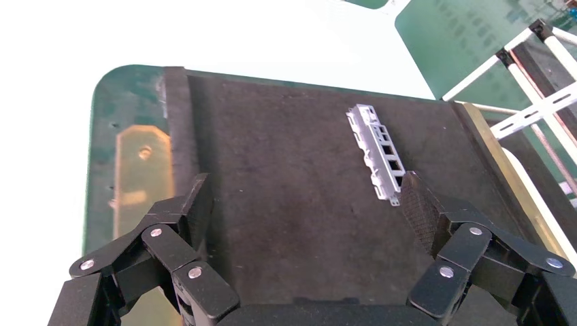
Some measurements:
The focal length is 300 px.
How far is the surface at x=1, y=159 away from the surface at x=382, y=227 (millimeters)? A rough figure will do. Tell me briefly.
Roughly 342 mm in a straight line.
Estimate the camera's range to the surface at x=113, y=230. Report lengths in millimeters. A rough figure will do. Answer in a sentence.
It's roughly 211 mm from the lens.
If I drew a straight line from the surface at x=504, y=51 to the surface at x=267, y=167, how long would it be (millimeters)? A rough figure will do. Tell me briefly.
Just about 1141 mm.
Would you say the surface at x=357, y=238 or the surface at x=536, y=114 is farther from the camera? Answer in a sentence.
I think the surface at x=536, y=114.
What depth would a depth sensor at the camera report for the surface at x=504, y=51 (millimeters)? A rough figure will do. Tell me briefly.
About 1025 mm.
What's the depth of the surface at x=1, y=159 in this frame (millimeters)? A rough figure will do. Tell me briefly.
Depth: 231 mm.
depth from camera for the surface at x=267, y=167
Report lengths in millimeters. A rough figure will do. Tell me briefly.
291 mm or so.
